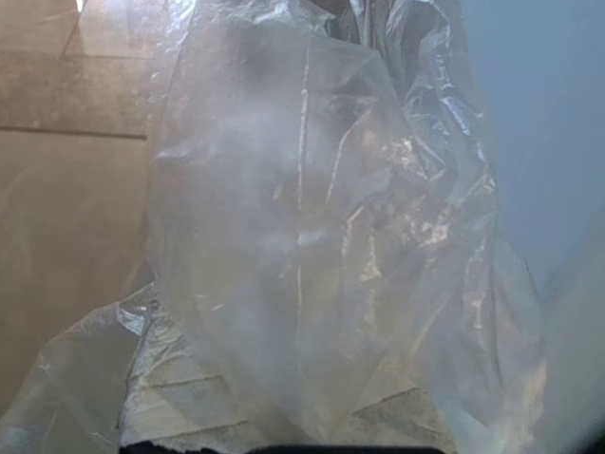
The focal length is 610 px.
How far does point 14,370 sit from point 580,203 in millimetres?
716

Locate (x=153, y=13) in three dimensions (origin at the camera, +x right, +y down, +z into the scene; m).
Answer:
(-0.347, -0.498, 1.370)

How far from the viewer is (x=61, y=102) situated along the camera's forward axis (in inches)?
44.38

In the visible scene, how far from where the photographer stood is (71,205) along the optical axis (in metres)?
0.963

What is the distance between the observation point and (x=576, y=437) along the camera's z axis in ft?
1.537

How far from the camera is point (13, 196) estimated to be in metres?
0.958

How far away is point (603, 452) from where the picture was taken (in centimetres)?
45.7

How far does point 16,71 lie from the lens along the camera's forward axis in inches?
46.18

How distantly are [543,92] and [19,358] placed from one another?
714 millimetres

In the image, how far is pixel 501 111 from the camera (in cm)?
38.5

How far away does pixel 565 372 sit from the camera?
1.305 ft

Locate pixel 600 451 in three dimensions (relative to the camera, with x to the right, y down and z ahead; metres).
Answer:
(0.197, 0.150, 0.461)

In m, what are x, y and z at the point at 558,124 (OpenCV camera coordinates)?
(0.125, -0.051, 0.326)

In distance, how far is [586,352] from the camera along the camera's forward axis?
1.246 feet

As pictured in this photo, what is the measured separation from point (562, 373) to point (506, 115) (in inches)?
6.20
